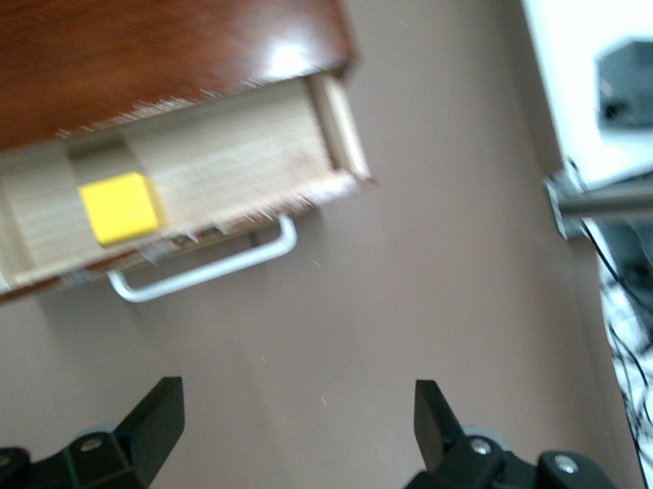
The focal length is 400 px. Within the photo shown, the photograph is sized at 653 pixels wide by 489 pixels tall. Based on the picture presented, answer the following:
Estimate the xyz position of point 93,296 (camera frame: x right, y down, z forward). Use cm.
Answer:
(-29.0, 6.3, 48.2)

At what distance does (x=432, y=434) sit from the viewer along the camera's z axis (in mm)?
122

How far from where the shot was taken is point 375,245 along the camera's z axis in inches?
21.67

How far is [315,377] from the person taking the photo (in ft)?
1.77

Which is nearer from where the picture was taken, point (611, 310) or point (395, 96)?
point (395, 96)

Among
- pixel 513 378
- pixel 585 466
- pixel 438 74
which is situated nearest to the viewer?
pixel 585 466

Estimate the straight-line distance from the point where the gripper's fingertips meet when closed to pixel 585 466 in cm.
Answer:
10.1

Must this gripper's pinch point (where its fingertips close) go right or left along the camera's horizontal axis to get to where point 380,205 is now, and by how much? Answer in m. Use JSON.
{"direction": "right", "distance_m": 0.082}

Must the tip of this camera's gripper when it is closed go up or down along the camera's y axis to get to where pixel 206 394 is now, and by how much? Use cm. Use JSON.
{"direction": "down", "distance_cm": 13.4}

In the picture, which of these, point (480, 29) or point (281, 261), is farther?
point (480, 29)

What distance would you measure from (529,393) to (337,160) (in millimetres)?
481

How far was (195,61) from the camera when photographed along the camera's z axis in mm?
295

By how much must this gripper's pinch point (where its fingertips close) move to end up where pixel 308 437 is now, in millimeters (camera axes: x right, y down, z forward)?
(-17, 203, 375)

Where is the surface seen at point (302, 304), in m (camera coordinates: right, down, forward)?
(-0.036, 0.078, 0.533)

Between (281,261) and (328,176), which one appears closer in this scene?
(328,176)

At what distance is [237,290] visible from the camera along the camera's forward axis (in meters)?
0.52

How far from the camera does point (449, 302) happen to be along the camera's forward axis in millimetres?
574

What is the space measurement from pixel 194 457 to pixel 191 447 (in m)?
0.01

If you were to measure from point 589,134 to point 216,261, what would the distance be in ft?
1.79

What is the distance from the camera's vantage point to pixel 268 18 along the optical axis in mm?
305

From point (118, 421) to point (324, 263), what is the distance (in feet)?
1.08

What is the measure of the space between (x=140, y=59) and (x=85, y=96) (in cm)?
4.7

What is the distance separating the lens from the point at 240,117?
0.39 meters

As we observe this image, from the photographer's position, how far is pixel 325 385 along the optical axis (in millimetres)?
542

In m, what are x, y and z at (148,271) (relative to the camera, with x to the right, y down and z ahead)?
(-0.227, 0.032, 0.494)

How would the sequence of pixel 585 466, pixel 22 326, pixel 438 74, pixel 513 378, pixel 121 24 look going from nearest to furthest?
pixel 585 466 → pixel 121 24 → pixel 22 326 → pixel 438 74 → pixel 513 378

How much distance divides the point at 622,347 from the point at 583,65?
44.0 centimetres
